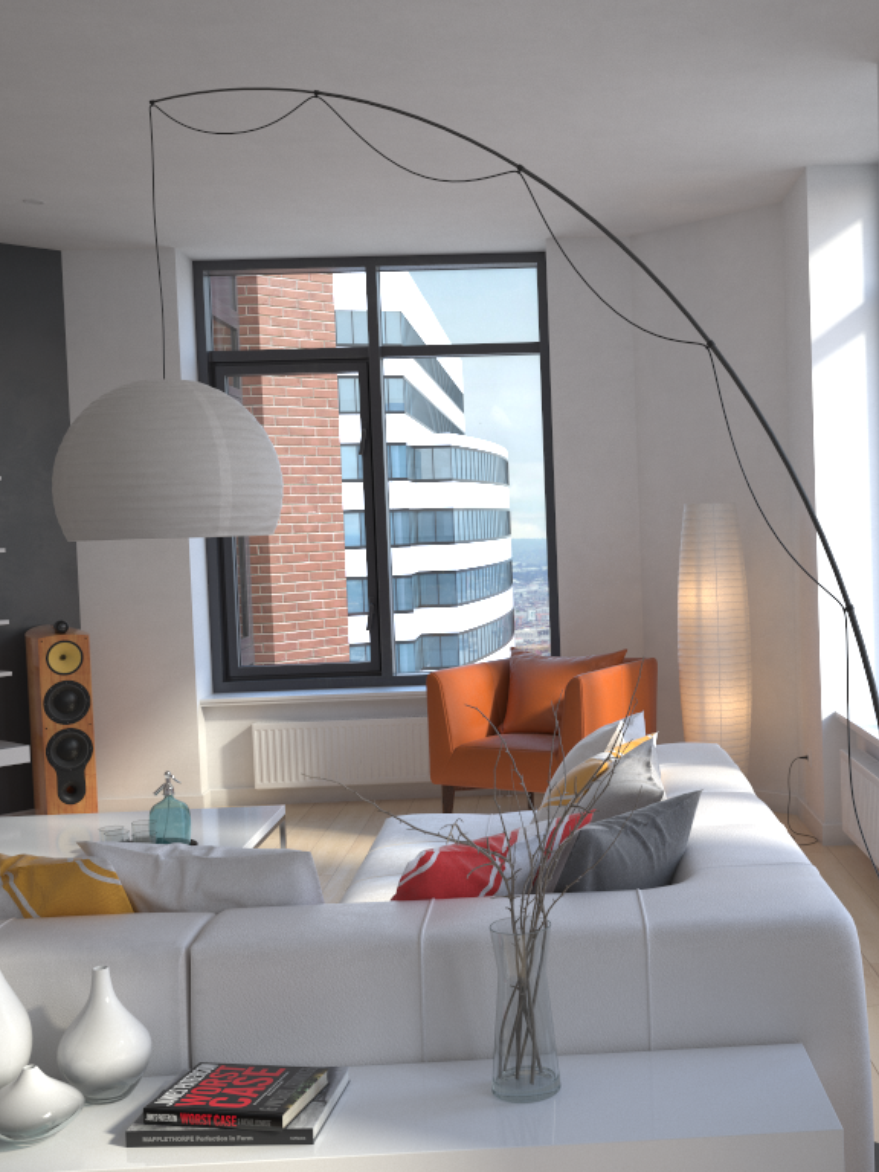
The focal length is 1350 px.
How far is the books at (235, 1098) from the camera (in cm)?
222.8
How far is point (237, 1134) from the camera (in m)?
2.24
